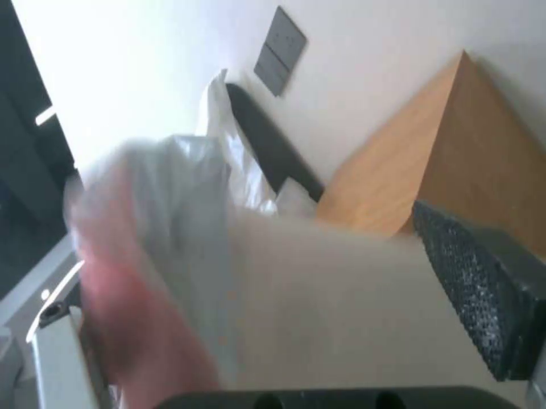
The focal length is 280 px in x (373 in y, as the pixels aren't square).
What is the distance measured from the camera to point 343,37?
675mm

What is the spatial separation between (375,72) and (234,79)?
20.07 inches

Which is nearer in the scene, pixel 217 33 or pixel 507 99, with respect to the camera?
pixel 507 99

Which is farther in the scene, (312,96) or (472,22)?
(312,96)

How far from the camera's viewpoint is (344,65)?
0.702 m

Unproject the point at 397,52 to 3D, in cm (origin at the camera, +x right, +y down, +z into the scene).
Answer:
(27.1, -25.0, 60.2)

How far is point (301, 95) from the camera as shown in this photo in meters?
0.835

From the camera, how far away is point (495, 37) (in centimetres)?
48.7

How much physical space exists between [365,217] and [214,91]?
2.272ft

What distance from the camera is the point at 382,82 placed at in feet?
2.156

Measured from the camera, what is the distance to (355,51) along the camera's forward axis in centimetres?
66.8

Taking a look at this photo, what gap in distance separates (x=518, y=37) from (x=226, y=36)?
0.751 metres

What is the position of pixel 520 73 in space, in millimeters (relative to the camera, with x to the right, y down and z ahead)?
(441, -175, 488)

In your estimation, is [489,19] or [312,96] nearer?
[489,19]

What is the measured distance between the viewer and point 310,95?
0.813 m

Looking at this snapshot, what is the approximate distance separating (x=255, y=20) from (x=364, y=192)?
21.31 inches

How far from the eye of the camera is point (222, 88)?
963 mm
